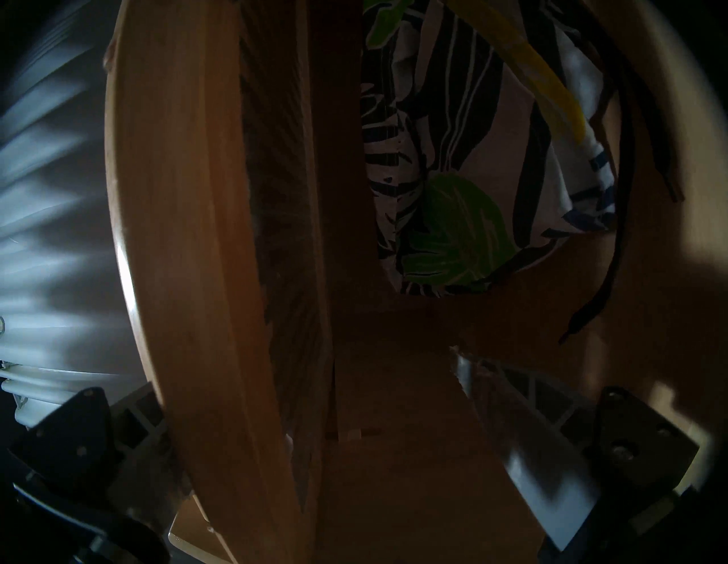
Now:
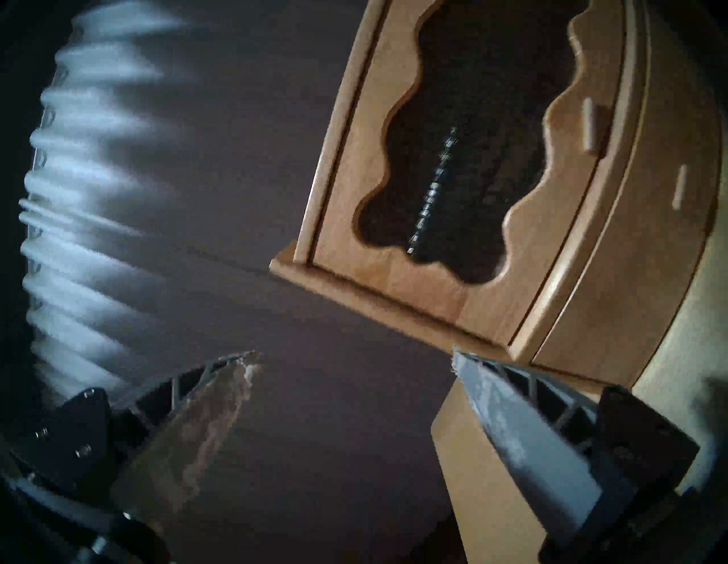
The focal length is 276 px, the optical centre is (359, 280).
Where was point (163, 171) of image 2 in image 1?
[109, 302]
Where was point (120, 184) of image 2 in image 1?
[71, 330]
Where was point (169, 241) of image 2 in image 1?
[139, 376]
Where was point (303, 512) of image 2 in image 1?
out of view
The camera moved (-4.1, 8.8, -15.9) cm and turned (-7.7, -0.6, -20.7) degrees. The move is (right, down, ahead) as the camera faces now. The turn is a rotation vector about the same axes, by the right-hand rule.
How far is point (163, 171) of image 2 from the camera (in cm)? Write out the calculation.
Match in image 1: (109, 302)
Lens distortion: too large to triangulate
Depth ≈ 98.2 cm
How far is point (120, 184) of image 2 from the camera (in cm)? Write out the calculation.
Match in image 1: (71, 330)
Lens distortion: too large to triangulate
Depth ≈ 98.7 cm
